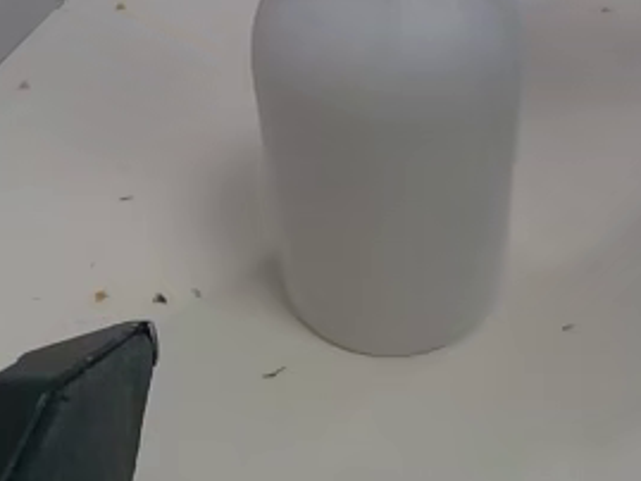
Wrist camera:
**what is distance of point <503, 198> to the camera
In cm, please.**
About 27.8 cm.

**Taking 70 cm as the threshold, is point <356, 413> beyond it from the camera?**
No.

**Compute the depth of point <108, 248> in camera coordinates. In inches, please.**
About 13.4 in.

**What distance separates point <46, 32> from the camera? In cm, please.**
About 46.2 cm.

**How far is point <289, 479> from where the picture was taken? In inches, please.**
About 10.3 in.

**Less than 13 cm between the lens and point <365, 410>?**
No.

